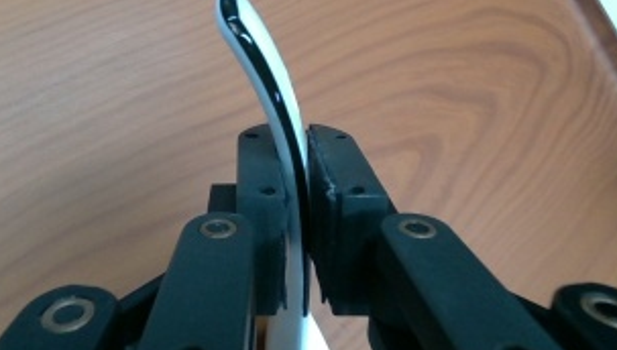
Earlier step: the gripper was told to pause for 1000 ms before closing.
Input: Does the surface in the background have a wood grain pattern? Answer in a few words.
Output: Yes, it does
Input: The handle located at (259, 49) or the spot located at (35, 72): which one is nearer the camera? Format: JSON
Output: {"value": "handle"}
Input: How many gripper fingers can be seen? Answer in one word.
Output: Two
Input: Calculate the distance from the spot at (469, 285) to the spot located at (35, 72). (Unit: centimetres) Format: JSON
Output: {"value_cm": 12.9}
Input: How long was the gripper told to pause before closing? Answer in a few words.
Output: 1000 ms
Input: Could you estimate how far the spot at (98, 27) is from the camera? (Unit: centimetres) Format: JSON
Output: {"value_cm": 13.7}
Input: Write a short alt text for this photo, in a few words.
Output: Black gripper around a curved, shiny metal piece
